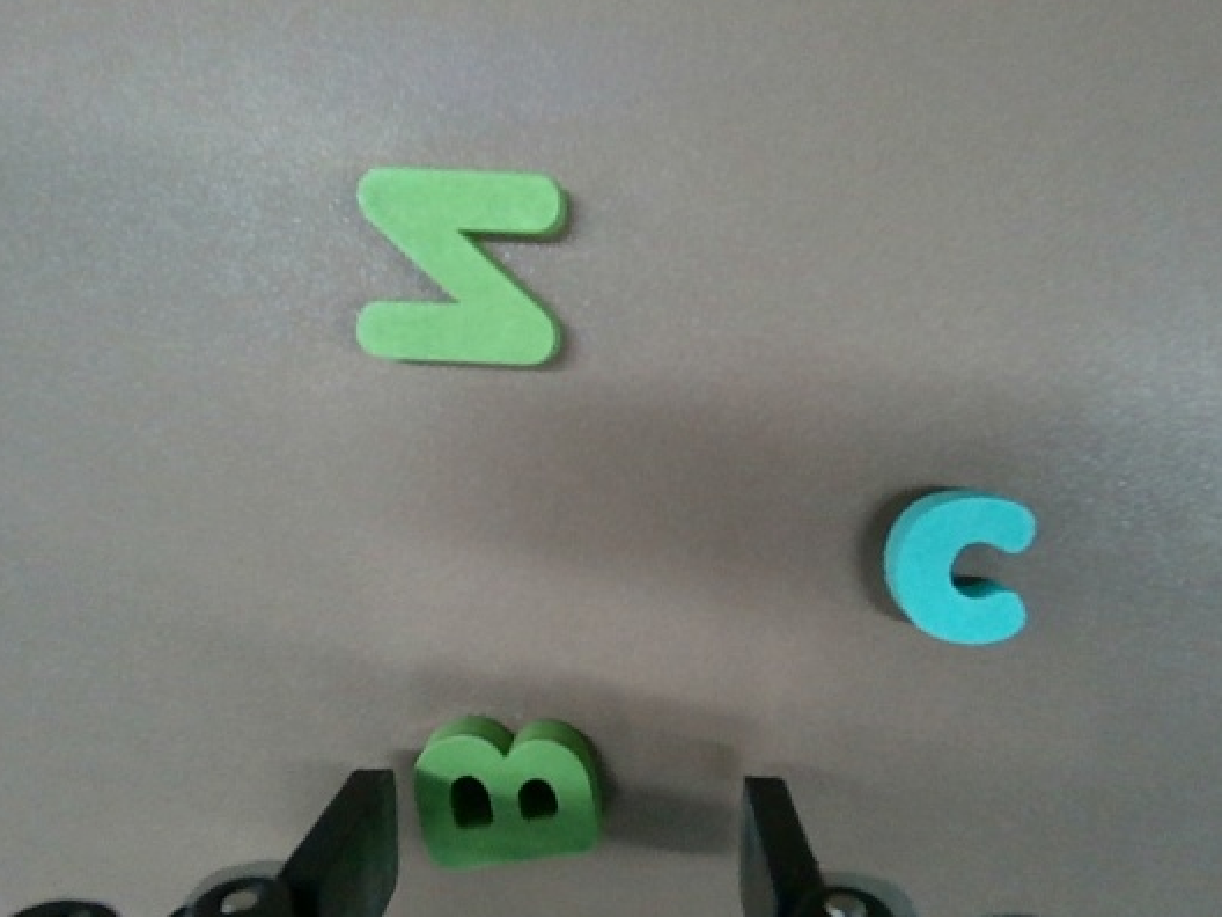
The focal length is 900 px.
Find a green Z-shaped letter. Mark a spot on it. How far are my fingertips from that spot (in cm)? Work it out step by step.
Where the fingertips would meet: pixel (566, 842), depth ≈ 16.4 cm
Green Z-shaped letter: pixel (427, 209), depth ≈ 13.9 cm
Ahead = object depth - fingertip depth = 13.9 - 16.4 = -2.5 cm
Right of the fingertips ≈ -2.0 cm
Down from the fingertips ≈ -10.8 cm
Total distance = √(ahead² + right² + down²) = √((-2.5)² + (-2.0)² + (-10.8)²) = 11.3 cm
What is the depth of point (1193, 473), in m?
0.148
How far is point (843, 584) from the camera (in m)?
0.153
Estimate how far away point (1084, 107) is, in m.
0.139
